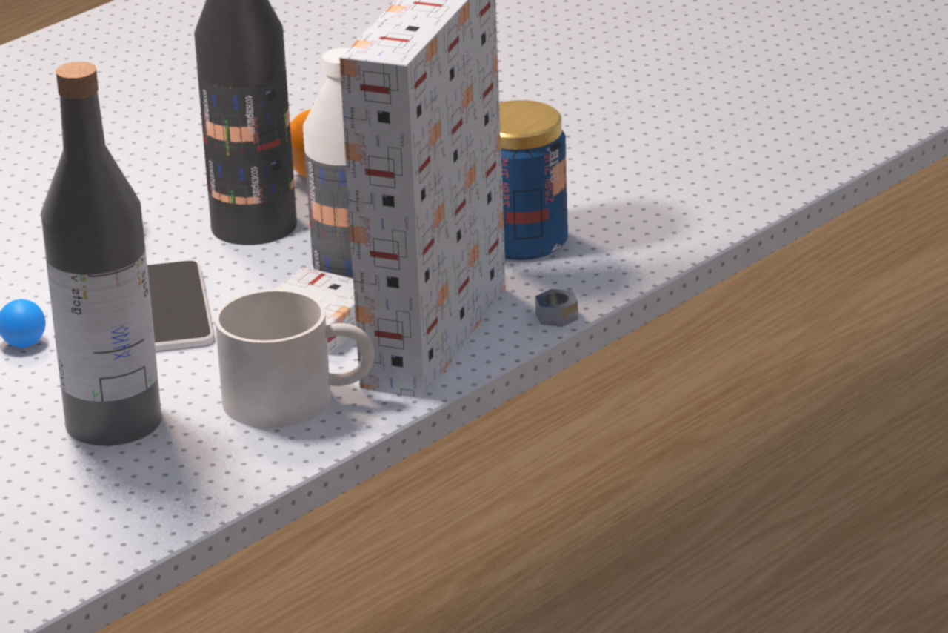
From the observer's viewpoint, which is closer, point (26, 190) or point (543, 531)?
point (26, 190)

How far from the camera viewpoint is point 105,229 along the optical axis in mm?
2273

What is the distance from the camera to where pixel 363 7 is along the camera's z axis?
310.4 cm

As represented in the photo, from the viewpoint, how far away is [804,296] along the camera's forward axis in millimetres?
4210

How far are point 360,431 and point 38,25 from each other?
9.541 feet

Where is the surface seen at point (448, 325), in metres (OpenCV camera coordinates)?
(-0.020, 0.007, 2.437)

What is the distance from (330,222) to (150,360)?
0.247m

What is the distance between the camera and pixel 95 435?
2.357m

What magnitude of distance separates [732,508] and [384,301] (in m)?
1.439

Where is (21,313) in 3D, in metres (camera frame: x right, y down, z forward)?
(-0.368, -0.003, 2.479)

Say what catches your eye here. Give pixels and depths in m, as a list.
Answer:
- mug [280, 357]: 2.346 m
- box [423, 184]: 2.336 m

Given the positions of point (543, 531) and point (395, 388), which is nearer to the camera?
point (395, 388)

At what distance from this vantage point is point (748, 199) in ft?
8.835

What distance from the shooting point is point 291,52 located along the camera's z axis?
9.872 ft

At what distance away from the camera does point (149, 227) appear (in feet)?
8.813

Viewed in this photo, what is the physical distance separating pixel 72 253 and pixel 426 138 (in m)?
0.282

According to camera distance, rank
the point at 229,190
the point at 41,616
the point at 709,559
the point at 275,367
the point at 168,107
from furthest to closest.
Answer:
the point at 709,559, the point at 168,107, the point at 229,190, the point at 275,367, the point at 41,616

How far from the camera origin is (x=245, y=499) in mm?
2285
